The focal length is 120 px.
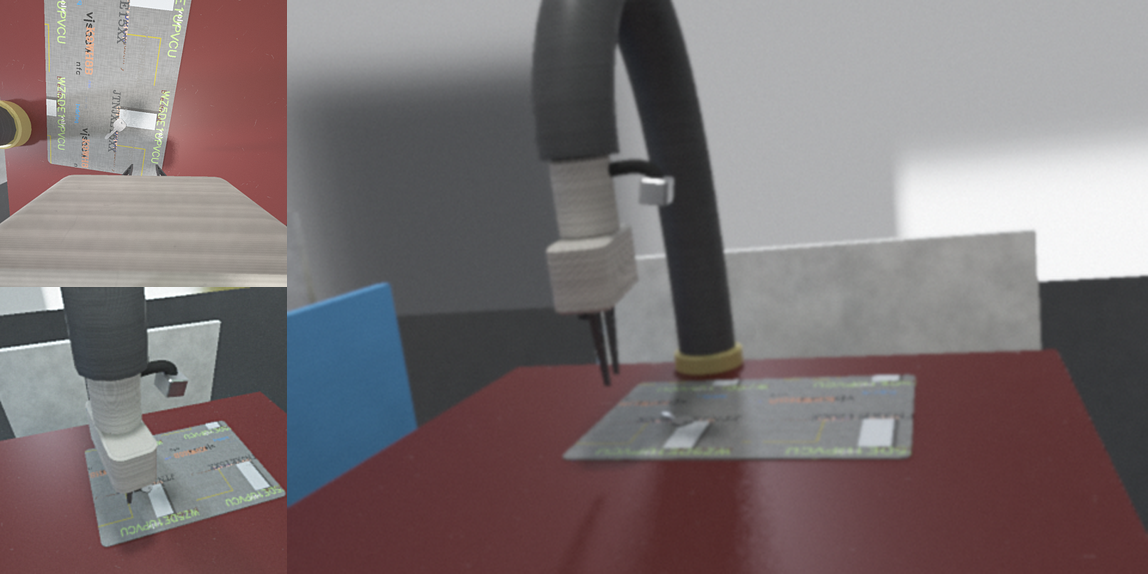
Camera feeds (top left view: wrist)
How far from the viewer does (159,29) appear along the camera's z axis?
0.657 ft

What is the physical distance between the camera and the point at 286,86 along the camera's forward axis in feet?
0.685

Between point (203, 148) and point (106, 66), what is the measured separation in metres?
0.230

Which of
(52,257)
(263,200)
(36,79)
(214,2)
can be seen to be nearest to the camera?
(52,257)

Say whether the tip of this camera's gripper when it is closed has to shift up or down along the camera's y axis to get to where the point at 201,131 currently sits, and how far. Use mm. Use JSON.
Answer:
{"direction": "up", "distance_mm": 55}

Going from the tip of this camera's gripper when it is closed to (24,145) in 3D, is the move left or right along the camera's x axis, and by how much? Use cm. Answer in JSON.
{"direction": "left", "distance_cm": 24.5}

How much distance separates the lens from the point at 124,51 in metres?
0.209

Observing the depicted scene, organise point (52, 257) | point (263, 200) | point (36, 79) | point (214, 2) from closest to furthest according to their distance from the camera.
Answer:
point (52, 257), point (214, 2), point (36, 79), point (263, 200)

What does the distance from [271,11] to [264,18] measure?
0.50 inches

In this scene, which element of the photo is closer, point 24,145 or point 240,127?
point 240,127

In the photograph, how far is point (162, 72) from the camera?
0.212 m

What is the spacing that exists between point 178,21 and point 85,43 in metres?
0.156

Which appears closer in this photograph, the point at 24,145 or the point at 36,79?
the point at 36,79

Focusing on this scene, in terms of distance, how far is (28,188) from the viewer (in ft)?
0.894

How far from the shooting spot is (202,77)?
8.36 inches

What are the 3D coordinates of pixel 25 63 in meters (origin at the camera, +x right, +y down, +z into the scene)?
(-0.212, -0.144, 0.222)

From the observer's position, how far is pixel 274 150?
230 mm

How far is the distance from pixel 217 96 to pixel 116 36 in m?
0.198

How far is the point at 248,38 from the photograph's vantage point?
198mm

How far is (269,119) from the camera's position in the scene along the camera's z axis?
220 mm

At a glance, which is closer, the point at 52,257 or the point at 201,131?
the point at 52,257

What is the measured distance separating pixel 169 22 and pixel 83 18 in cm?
14.0

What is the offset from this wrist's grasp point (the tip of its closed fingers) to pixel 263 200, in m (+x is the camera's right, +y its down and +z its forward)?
(0.241, 0.082, 0.075)

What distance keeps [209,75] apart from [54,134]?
0.304 meters

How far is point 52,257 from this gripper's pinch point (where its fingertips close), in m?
0.144

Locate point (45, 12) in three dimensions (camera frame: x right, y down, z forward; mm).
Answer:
(-160, -216, 203)

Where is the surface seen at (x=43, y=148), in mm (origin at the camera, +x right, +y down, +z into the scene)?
(-204, 10, 252)
